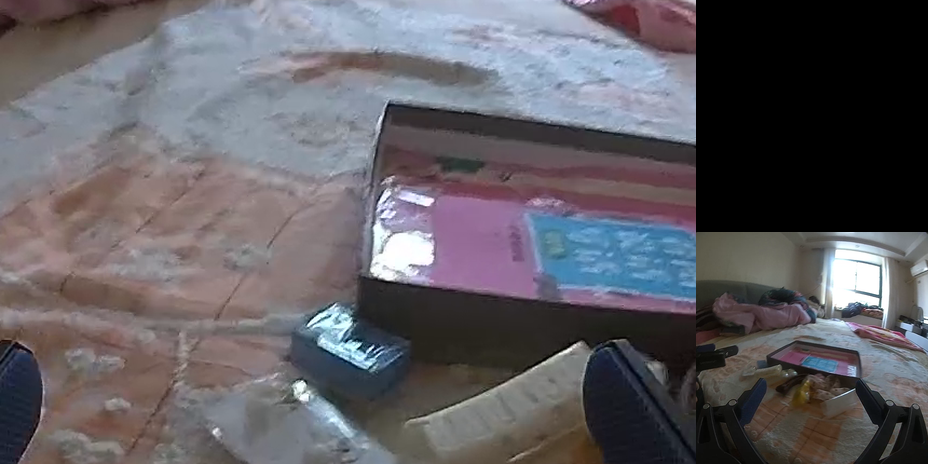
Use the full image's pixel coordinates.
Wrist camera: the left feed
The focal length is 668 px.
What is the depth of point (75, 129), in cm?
46.6
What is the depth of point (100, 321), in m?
0.280
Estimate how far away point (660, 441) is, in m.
0.080
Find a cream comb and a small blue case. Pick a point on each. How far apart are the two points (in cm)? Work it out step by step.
Cream comb: at (499, 417), depth ≈ 19.9 cm
Small blue case: at (350, 350), depth ≈ 24.7 cm
Gap across the image ≈ 4.7 cm
Depth gap = 24.7 - 19.9 = 4.8 cm
Distance = sqrt(gap across the image^2 + depth gap^2) = sqrt(4.7^2 + 4.8^2) = 6.7 cm
